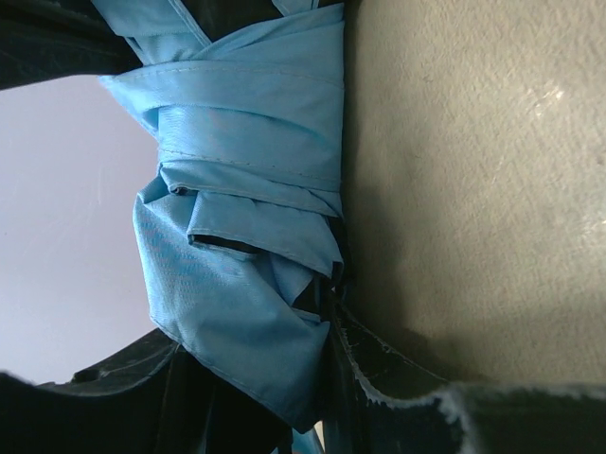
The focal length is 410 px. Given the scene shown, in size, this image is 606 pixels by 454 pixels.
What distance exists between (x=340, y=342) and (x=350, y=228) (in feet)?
0.143

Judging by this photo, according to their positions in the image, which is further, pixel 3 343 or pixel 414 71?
pixel 3 343

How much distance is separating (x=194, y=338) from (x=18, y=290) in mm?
588

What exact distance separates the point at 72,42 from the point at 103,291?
1.823ft

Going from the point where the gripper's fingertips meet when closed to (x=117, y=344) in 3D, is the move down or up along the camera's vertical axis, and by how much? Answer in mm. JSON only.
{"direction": "down", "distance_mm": 141}

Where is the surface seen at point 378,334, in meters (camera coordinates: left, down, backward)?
(-0.023, 0.033, -0.126)

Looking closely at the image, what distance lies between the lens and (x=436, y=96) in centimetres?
8.9

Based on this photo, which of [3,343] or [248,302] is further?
[3,343]

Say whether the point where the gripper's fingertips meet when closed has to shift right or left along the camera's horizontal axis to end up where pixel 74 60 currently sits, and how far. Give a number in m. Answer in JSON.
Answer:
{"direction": "left", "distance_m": 0.047}

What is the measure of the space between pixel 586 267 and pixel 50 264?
2.137 ft

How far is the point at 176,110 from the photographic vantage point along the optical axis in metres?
0.110

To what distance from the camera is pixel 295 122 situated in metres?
0.112

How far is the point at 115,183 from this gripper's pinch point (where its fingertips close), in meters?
0.575

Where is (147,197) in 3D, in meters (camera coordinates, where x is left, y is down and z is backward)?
(0.042, -0.008, -0.110)

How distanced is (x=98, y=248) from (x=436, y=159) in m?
0.610

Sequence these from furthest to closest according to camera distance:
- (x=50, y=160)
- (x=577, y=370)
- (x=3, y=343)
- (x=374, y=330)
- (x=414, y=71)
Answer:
(x=50, y=160) → (x=3, y=343) → (x=374, y=330) → (x=414, y=71) → (x=577, y=370)

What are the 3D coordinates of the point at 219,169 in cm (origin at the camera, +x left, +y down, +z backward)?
(2.2, -1.5, -10.5)

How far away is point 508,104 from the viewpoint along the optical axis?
0.072 m

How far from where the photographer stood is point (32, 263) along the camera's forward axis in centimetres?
56.4

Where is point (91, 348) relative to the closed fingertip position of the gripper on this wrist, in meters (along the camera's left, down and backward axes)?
(0.282, 0.143, -0.406)

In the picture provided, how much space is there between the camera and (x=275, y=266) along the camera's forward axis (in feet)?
0.346

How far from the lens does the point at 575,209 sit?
0.210 ft

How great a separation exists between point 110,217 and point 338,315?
0.588 metres

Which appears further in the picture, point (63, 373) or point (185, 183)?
point (63, 373)

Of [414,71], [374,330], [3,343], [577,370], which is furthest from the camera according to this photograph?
[3,343]

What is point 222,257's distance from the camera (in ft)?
0.326

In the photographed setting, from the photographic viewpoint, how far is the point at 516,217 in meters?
0.074
